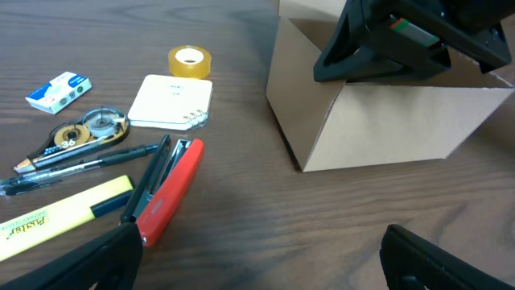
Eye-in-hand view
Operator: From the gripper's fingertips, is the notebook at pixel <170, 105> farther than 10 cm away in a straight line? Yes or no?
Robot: yes
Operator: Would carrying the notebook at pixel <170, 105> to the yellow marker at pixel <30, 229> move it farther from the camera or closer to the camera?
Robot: closer
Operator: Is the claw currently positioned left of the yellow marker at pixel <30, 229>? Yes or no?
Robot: no
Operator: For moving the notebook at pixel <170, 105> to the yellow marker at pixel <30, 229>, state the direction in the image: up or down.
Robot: down
